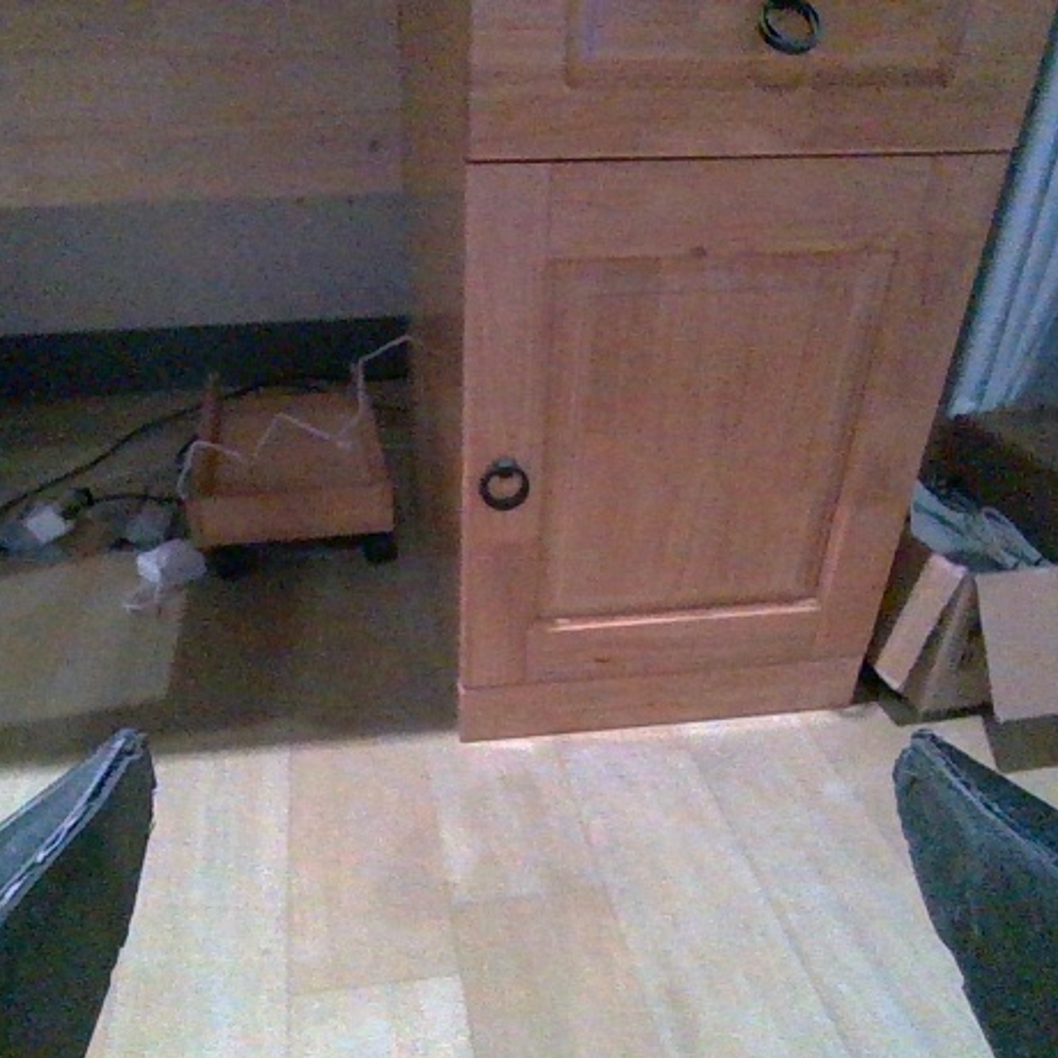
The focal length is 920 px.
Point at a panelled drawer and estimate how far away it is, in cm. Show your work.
Pixel: (576, 79)
Edge pixels: (472, 80), (1033, 80)
Size in the image = 1033 - 472 = 561 px
Real size ≈ 40.3 cm
Distance from the camera = focal length * real size / size in the image = 920 * 40.3 / 561 = 66.1 cm
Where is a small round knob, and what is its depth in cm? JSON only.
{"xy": [796, 35], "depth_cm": 61.6}
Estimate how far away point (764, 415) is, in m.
0.75
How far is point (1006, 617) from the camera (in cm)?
80.0
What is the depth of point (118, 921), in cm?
9.1
